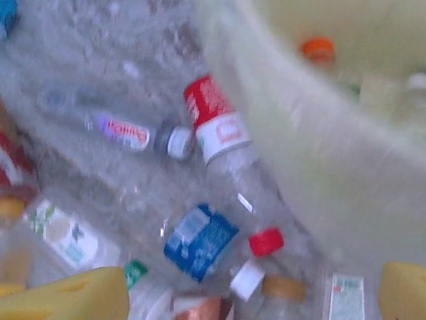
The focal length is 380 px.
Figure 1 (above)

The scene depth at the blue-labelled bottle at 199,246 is 34.5 centimeters.
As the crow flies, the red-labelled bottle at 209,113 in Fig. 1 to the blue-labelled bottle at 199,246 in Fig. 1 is 13.1 centimeters.
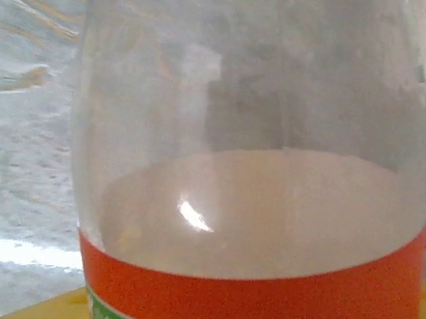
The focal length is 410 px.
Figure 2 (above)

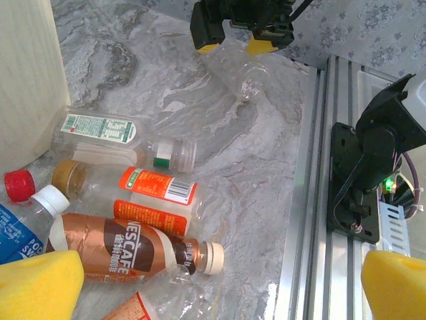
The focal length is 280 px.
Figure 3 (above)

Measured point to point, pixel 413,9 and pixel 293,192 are 42.0 centimeters apart.
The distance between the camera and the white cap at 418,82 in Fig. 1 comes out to 40.0 centimeters.
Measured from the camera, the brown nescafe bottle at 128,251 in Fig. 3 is 24.9 centimeters away.
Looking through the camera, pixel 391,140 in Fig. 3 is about 30.3 centimeters away.
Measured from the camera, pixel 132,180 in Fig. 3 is 28.5 centimeters away.
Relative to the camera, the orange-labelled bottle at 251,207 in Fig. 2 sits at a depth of 5.4 centimeters.
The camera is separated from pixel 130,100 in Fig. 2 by 6.7 centimeters.
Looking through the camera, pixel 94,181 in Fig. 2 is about 6.4 centimeters away.
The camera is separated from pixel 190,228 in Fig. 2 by 5.4 centimeters.
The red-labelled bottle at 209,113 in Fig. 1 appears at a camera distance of 39.0 centimeters.
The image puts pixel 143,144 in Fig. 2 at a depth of 6.2 centimeters.
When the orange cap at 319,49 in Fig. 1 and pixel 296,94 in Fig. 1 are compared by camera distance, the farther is the orange cap at 319,49 in Fig. 1.
